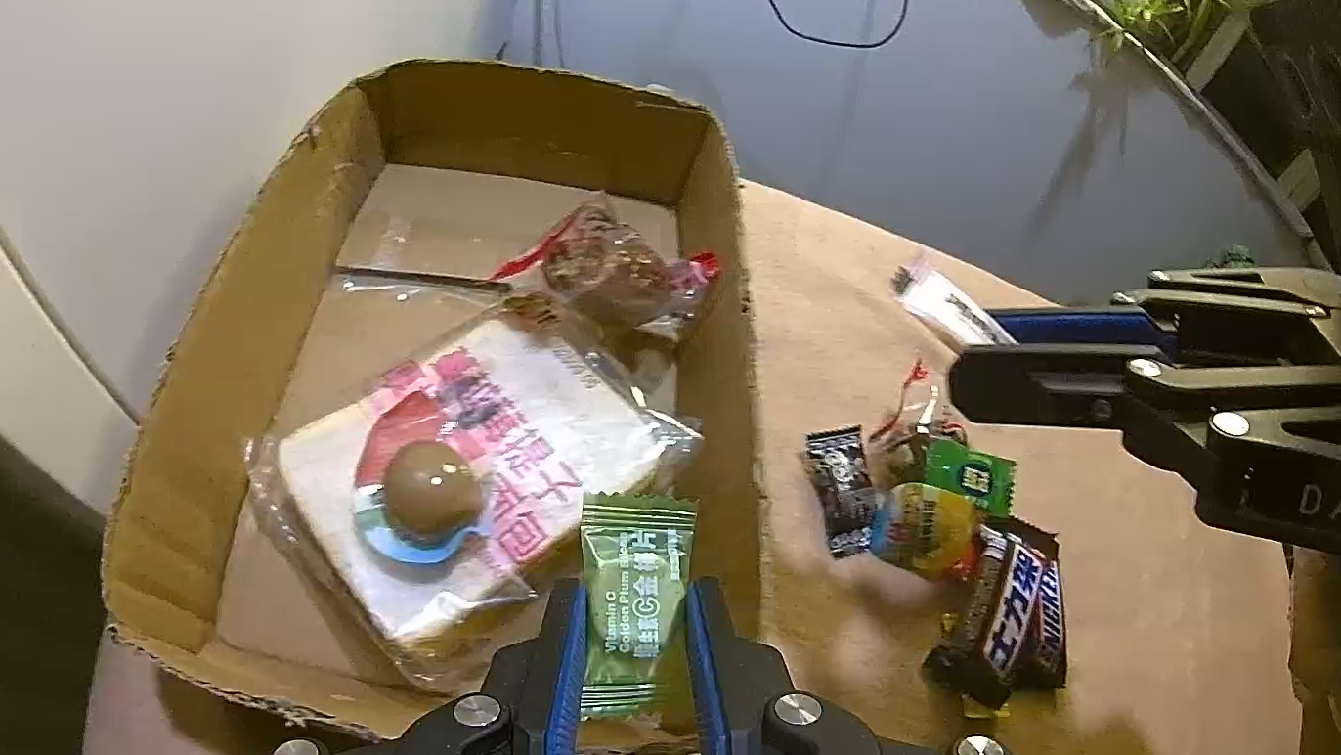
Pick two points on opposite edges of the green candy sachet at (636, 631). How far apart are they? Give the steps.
True size: about 4.7 cm
Edge pixels: (635, 719), (638, 493)
Apparent size = sqrt((638 - 635)^2 + (719 - 493)^2) = 226 px
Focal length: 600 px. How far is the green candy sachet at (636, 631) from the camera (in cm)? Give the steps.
Distance from the camera = focal length * true size / apparent size = 600 * 4.7 / 226 = 12.5 cm
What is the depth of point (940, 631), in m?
0.214
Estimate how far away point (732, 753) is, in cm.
7.2
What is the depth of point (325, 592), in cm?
16.9
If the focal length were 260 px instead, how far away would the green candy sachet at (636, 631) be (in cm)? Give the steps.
Distance from the camera = focal length * true size / apparent size = 260 * 4.7 / 226 = 5.4 cm
